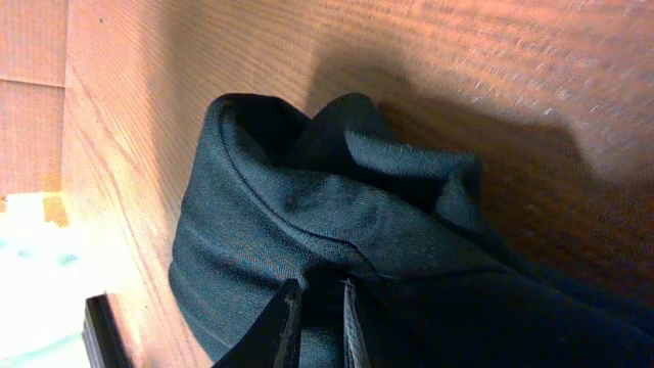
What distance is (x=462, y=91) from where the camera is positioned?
0.303 ft

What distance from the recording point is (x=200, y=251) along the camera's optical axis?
0.379 ft

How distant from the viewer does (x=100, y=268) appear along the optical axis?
0.41m

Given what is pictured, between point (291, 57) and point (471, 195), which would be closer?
point (471, 195)

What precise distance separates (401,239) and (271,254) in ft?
0.13

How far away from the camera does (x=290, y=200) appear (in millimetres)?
94

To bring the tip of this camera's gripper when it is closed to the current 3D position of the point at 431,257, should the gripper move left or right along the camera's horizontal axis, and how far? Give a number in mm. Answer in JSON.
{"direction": "right", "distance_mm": 25}

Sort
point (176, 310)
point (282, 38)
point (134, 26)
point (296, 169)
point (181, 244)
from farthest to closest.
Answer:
point (134, 26) → point (176, 310) → point (282, 38) → point (181, 244) → point (296, 169)

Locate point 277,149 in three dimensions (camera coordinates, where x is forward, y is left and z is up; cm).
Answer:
(11.9, 1.7, 1.2)

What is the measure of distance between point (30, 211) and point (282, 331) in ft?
2.67

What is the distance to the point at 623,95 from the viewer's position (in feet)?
0.23

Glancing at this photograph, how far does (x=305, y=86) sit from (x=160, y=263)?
0.664 feet

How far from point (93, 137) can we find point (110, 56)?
12.2cm

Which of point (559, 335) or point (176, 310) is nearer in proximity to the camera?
point (559, 335)

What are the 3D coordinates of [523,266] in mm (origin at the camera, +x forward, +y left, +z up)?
(77, -47, -20)

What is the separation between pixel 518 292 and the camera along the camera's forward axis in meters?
0.07

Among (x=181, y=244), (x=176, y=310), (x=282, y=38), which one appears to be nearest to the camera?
(x=181, y=244)

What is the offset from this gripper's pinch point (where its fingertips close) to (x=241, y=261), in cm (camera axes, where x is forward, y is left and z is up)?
(0.9, 2.6, 1.0)

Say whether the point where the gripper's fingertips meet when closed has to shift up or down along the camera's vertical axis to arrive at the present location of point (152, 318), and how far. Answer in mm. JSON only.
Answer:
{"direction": "down", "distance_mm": 81}

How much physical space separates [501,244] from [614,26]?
2.06 inches

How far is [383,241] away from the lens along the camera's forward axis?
0.08m

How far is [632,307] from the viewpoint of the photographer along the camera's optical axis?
69mm

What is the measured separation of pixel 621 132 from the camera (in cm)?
6.9

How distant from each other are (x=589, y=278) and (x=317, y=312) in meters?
0.06

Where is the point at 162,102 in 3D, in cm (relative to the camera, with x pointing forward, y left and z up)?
(24.8, 12.1, 6.0)

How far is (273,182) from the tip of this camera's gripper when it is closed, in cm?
3.8

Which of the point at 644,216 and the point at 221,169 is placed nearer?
the point at 644,216
